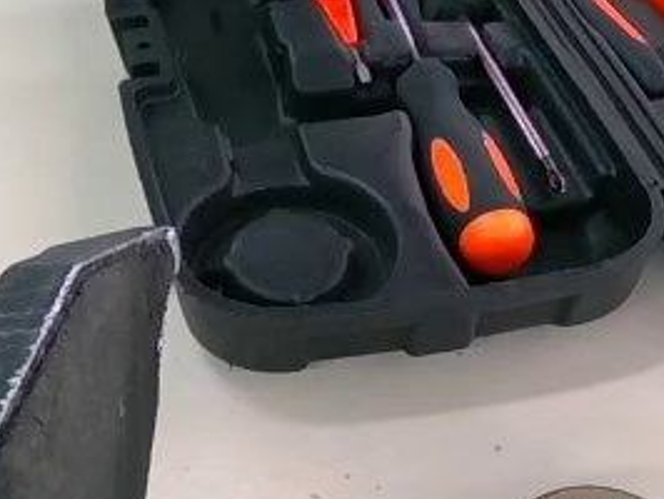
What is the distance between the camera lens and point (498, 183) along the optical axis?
0.921 ft

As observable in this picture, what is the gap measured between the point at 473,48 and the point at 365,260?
10.5 cm

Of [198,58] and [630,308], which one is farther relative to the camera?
[198,58]

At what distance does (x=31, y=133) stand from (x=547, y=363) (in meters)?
0.182

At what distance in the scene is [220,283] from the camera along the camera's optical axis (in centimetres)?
26.7

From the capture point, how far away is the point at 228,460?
0.242 metres

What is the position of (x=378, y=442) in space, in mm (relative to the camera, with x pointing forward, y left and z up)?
(247, -12, -48)

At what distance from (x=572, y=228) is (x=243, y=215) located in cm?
9.7

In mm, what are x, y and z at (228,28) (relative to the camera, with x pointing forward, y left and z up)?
(359, 37, 80)

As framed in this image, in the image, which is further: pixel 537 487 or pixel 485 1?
pixel 485 1

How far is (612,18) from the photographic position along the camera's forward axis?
33.4 cm

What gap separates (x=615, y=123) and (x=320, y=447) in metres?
0.134

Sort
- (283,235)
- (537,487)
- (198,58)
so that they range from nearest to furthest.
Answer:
(537,487) < (283,235) < (198,58)

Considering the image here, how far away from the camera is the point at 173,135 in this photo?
0.295m

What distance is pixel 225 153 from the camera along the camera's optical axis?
0.292 m

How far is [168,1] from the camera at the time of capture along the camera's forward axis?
371mm

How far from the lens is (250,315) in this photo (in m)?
0.240

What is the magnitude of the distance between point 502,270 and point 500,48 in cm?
9.9

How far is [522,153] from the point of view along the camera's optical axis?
0.309 m

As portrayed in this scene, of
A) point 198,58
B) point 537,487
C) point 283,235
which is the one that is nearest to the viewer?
point 537,487

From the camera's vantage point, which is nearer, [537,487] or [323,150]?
[537,487]

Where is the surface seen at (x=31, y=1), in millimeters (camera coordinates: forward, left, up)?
(385, 114, 95)

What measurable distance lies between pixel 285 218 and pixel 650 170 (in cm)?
10.8
